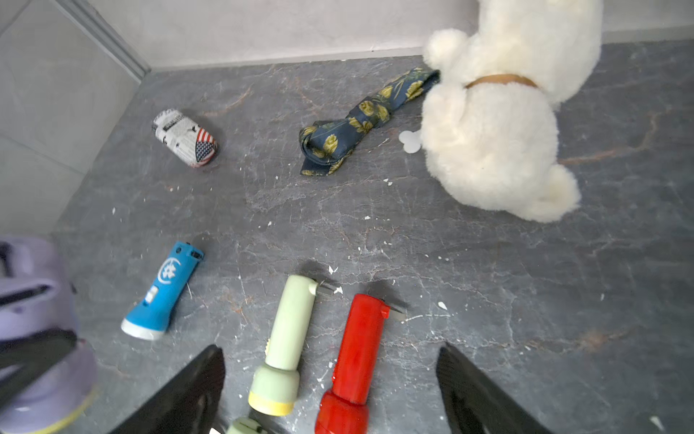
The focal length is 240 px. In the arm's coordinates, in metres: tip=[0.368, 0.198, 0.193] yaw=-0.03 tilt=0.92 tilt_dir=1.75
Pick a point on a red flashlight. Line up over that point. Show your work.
Red flashlight: at (357, 349)
Going straight down, the gripper lands at: (377, 345)
Error right in the picture ≈ -0.018 m
Error up in the picture ≈ -0.004 m
Picture right, in the arm's axes = (cos(yaw), sin(yaw)) = (cos(-0.03), sin(-0.03)) = (1.000, -0.030)
Picture up, in the arm's axes = (-sin(yaw), cos(yaw)) = (0.030, 1.000)
Move = error right · picture right + error up · picture up = -0.018 · (1.000, -0.030) + (-0.004) · (0.030, 1.000) = (-0.018, -0.003) m
Target = tip + move = (0.368, 0.198) + (-0.018, -0.003) = (0.350, 0.195) m
Distance to move = √((-0.018)² + (-0.003)²) = 0.018 m
Lined up to begin with (within 0.02 m)? 0.018 < 0.02, so yes
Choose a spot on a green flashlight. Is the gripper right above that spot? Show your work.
Green flashlight: at (288, 330)
Going straight down, the gripper lands at: (377, 345)
Error right in the picture ≈ -0.088 m
Error up in the picture ≈ 0.010 m
Picture right, in the arm's axes = (cos(yaw), sin(yaw)) = (cos(-0.03), sin(-0.03)) = (1.000, -0.030)
Picture up, in the arm's axes = (-sin(yaw), cos(yaw)) = (0.030, 1.000)
Move = error right · picture right + error up · picture up = -0.088 · (1.000, -0.030) + 0.010 · (0.030, 1.000) = (-0.088, 0.013) m
Target = tip + move = (0.368, 0.198) + (-0.088, 0.013) = (0.280, 0.211) m
Distance to move = √((-0.088)² + 0.013²) = 0.089 m
Lined up (within 0.02 m)? 0.089 ≥ 0.02, so no
